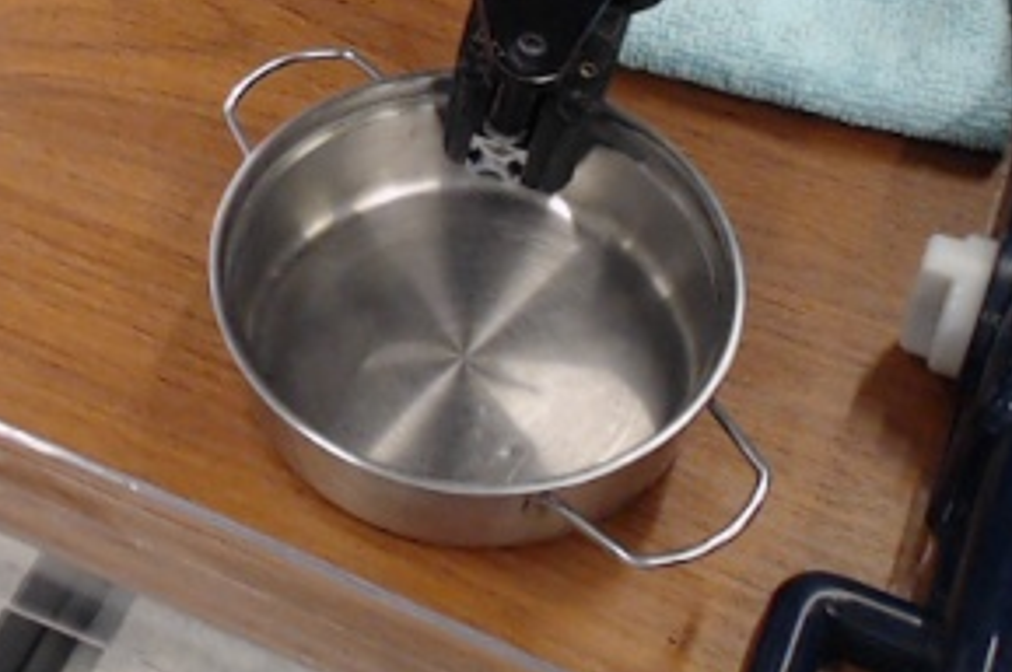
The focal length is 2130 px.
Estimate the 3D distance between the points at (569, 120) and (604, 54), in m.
0.019
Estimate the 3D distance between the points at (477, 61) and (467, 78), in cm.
0.5
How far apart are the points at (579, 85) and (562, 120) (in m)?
0.010
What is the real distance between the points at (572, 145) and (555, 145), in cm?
1.2
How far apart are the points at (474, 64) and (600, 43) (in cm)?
2.5
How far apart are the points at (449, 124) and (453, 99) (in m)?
0.008
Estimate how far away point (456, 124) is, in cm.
41.6
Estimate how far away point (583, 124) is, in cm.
40.2
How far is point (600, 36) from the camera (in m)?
0.392
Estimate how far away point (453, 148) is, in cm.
42.3
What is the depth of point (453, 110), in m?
0.414
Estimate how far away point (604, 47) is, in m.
0.390
